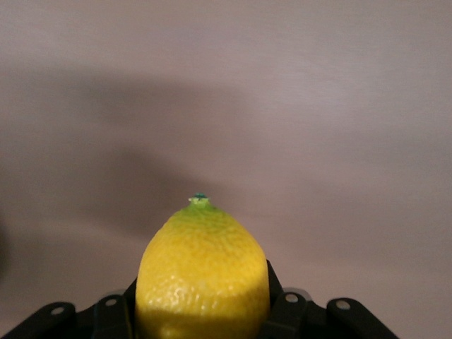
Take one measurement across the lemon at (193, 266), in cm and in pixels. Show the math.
Physical size ≈ 5.5 cm
Endpoints: (140, 266), (266, 266)
Size in the image = 266 − 140 = 126 px
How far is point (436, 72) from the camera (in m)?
0.227
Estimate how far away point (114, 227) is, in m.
0.268
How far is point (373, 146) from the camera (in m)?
0.247
